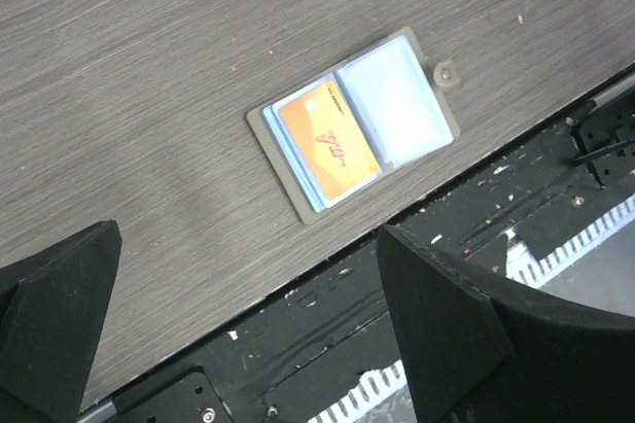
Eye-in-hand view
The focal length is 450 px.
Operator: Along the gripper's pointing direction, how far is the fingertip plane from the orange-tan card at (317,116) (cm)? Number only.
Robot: 18.6
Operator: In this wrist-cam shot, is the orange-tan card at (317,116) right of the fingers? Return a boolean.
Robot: true
